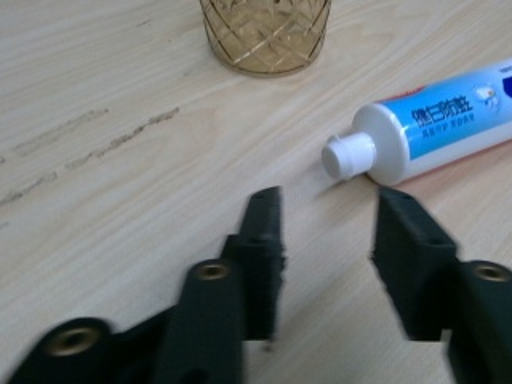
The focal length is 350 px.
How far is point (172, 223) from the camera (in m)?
0.150
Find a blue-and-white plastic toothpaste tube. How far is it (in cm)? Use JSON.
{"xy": [472, 112], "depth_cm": 15.4}
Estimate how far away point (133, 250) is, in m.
0.143
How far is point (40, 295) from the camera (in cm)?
13.1
